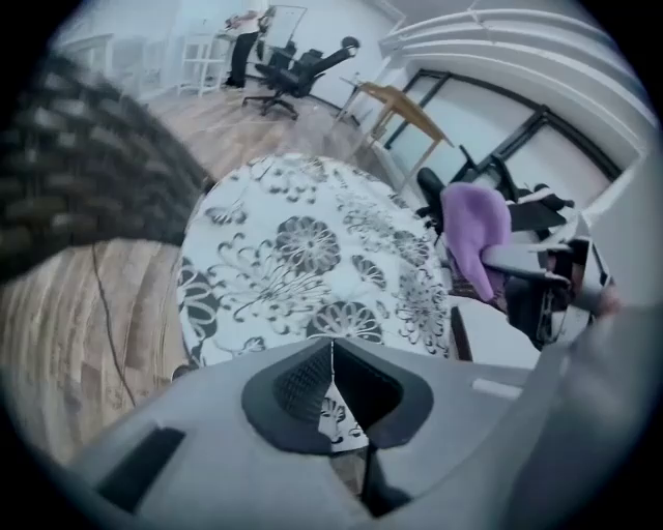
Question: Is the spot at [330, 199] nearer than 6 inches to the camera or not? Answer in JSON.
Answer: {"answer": false}

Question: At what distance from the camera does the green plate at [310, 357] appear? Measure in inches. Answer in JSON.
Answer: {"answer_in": null}

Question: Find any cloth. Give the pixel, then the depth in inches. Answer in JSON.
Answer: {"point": [472, 224], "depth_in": 5.7}

